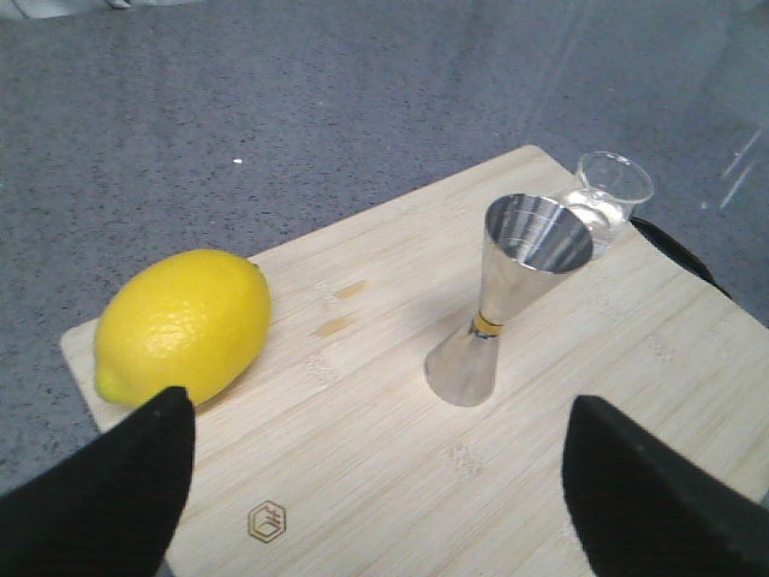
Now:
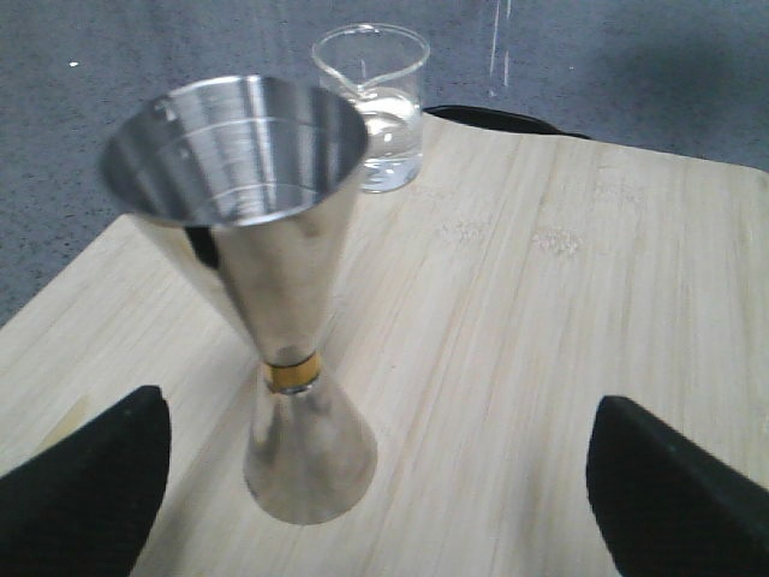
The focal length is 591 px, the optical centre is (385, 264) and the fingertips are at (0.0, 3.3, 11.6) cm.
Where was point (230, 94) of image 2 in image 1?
[549, 207]
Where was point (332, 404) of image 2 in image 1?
[490, 353]
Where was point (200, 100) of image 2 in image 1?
[535, 201]
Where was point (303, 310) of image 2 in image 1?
[517, 305]
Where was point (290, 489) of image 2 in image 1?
[447, 380]
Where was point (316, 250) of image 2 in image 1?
[539, 287]
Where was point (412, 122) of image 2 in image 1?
[615, 228]
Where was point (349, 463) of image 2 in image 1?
[480, 386]
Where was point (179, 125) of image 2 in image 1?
[519, 206]
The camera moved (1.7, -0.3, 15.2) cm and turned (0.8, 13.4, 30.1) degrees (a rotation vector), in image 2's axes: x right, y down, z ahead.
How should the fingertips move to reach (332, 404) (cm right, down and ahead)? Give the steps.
In image 1: (490, 353)
Lens distortion: small
Without the rotation = (490, 353) rotated by (-0.8, -13.4, -30.1) degrees = (389, 331)
Parallax in y = 331 - 404 = -73 px
Pixels from centre = 331 - 264 = 67 px
Depth = (focal length × move down - pixels from centre × move ahead) / parallax = (591 × (-0.3) - 67 × 15.2) / (-73) = (-177.3 - 1018.4) / (-73) = -1195.7 / (-73) = 16.4 cm
Right of the camera = (x - centre x) × depth / focal length = (332 - 385) × 16.4 / 591 = -1.5 cm
Down from the camera = (y - centre y) × depth / focal length = (404 - 264) × 16.4 / 591 = 3.9 cm
From the fingertips = (right, down, depth) - fingertips = (-1.5, 3.9, 16.4) - (0.0, 3.3, 11.6) = (-1.5, 0.6, 4.8) cm
Between the fingers? no
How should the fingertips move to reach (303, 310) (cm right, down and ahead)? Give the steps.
In image 1: (517, 305)
Lens distortion: small
Without the rotation = (517, 305) rotated by (-0.8, -13.4, -30.1) degrees = (388, 277)
Parallax in x = 388 - 303 = 85 px
Pixels from centre = 388 - 385 = 3 px
Depth = (focal length × move right - pixels from centre × move ahead) / parallax = (591 × 1.7 - 3 × 15.2) / 85 = (1004.7 - 45.6) / 85 = 959.1 / 85 = 11.3 cm
Right of the camera = (x - centre x) × depth / focal length = (303 - 385) × 11.3 / 591 = -1.6 cm
Down from the camera = (y - centre y) × depth / focal length = (310 - 264) × 11.3 / 591 = 0.9 cm
From the fingertips = (right, down, depth) - fingertips = (-1.6, 0.9, 11.3) - (0.0, 3.3, 11.6) = (-1.6, -2.4, -0.3) cm
Between the fingers? no
